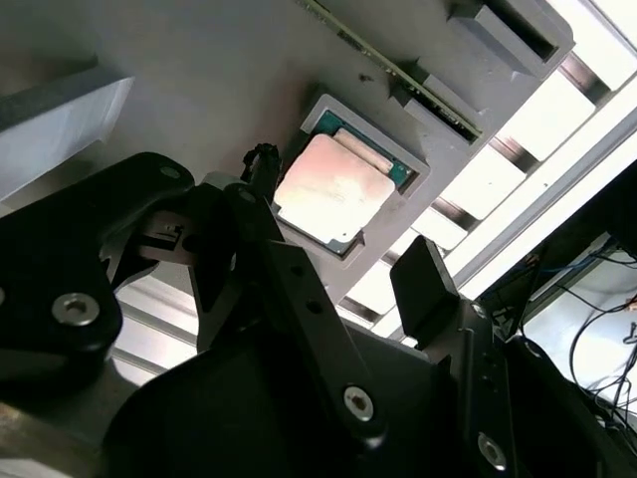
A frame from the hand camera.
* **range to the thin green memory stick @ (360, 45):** 14.2 cm
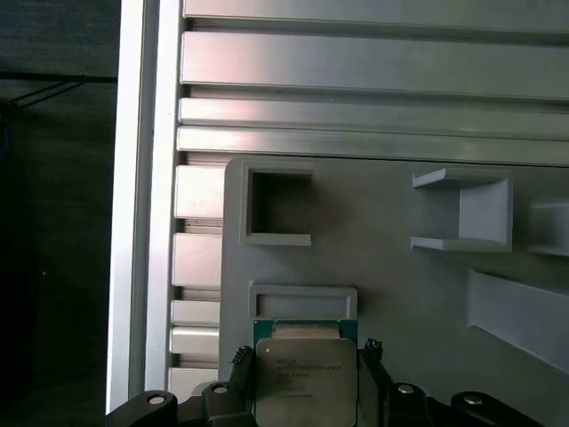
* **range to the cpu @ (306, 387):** 14.9 cm
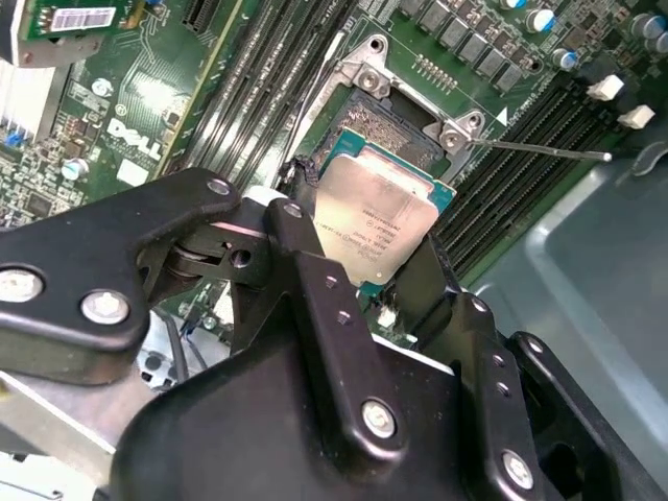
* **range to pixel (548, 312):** 18.2 cm
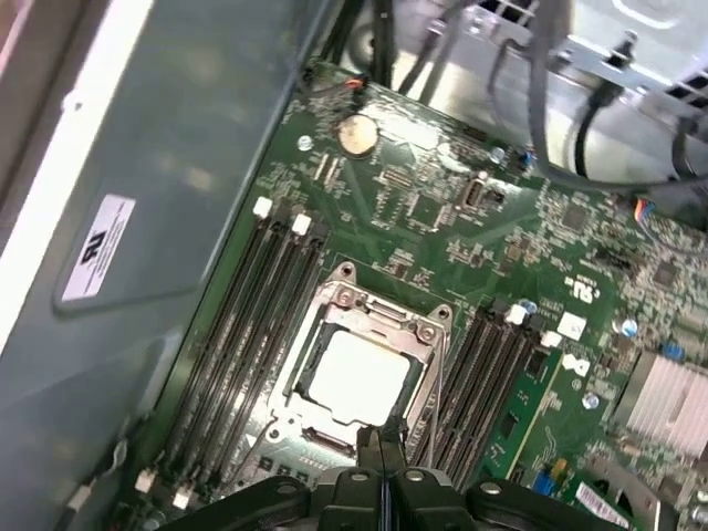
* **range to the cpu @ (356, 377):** 22.4 cm
